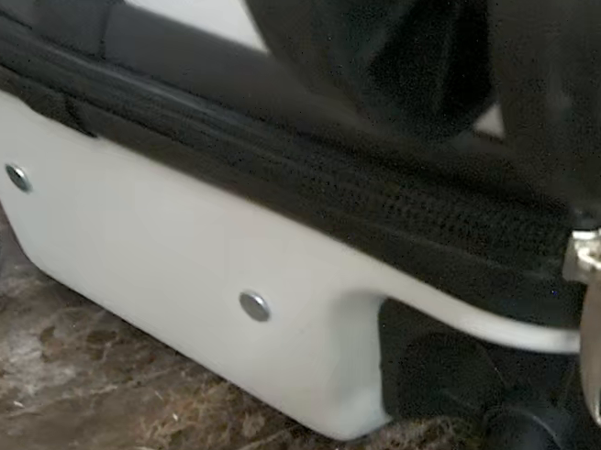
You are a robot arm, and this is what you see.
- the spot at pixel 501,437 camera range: 14.8cm
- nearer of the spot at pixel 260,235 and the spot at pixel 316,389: the spot at pixel 260,235
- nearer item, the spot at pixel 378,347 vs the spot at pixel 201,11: the spot at pixel 201,11
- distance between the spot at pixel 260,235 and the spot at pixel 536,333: 7.8cm
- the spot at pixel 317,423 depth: 21.3cm
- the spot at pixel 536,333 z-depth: 11.4cm
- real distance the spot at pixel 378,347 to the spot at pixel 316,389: 3.1cm
